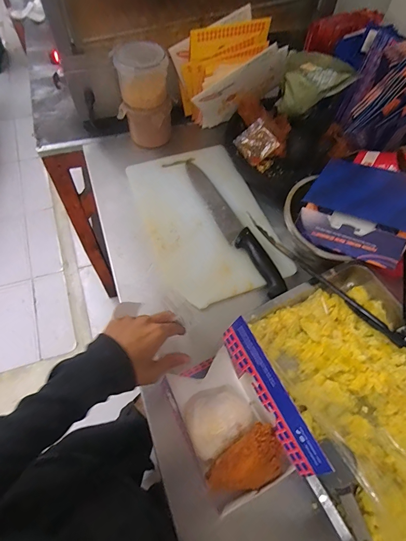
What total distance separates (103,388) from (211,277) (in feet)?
0.941

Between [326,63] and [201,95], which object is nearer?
[326,63]

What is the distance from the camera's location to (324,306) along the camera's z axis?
1.768ft

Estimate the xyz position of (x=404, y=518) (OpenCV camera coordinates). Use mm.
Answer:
(254, 314, 405)

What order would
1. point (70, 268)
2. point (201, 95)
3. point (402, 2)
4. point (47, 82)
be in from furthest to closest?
point (70, 268) → point (47, 82) → point (402, 2) → point (201, 95)

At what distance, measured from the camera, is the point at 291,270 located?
0.593m

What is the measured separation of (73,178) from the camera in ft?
2.765

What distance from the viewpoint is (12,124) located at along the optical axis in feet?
6.651

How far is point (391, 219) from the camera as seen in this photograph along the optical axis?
51.1cm

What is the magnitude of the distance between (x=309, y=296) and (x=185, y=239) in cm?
24.5

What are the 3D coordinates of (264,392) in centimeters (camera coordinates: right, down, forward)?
(6.9, 13.9, 36.4)

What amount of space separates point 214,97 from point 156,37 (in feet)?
0.786

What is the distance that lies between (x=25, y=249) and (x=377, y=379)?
163.8cm

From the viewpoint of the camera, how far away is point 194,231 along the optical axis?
612 millimetres

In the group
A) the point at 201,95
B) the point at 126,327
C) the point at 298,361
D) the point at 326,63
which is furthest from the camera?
the point at 201,95

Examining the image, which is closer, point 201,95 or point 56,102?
point 201,95

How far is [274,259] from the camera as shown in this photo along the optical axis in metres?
0.608

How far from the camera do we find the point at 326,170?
23.28 inches

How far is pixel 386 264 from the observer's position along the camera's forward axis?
49.9 centimetres

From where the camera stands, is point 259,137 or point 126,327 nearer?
point 126,327

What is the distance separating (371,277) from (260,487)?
38.2cm

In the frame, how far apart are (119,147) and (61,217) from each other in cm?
117.9

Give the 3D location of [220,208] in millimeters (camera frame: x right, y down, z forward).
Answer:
(34, -122, 632)
